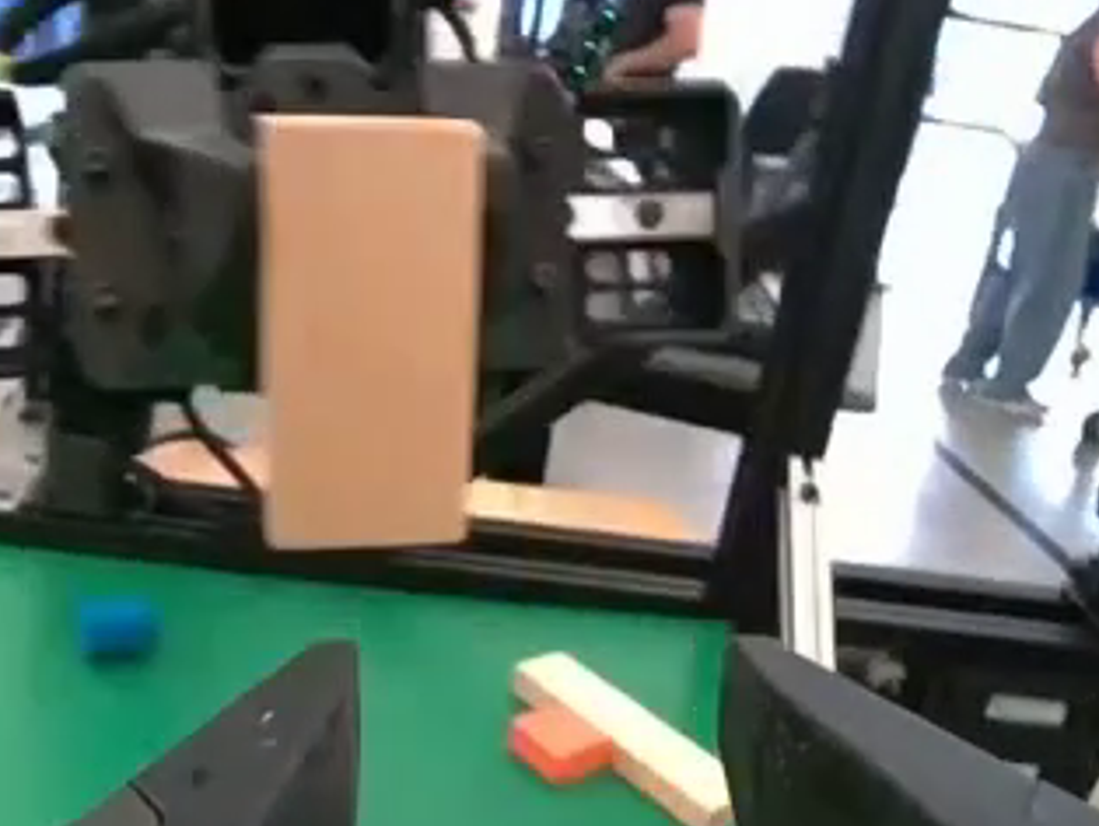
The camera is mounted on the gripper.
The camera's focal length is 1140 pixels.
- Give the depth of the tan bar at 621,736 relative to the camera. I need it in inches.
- Its depth is about 18.7 inches.
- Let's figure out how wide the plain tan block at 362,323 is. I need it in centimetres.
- About 3.2 centimetres across.
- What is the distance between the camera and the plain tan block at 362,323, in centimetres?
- Estimated at 16.4 centimetres.
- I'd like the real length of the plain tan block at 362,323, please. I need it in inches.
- Roughly 2.5 inches.
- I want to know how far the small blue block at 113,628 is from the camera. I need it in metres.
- Around 0.503 metres.
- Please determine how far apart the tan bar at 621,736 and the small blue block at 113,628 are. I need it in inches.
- It comes to 8.9 inches.
